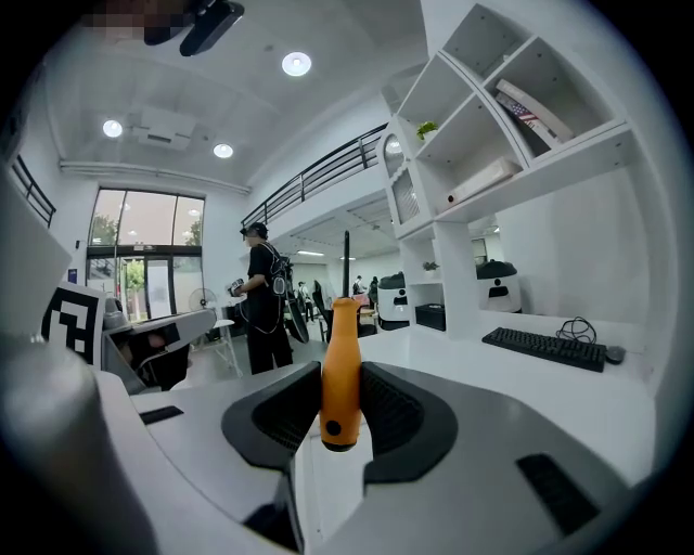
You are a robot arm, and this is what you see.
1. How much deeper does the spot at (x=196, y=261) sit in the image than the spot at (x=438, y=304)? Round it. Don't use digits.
Two hundred ninety-two centimetres.
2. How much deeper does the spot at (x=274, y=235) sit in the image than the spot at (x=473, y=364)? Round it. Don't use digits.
Three hundred twenty-eight centimetres.
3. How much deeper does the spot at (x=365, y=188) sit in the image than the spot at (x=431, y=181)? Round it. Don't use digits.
One hundred seventy-eight centimetres.
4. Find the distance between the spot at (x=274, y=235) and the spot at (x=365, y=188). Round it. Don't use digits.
Two hundred forty centimetres.
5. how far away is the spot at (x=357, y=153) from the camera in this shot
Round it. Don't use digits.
Two hundred fifty-three centimetres.
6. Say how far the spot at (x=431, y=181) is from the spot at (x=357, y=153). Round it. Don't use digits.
Two hundred seventy-two centimetres.
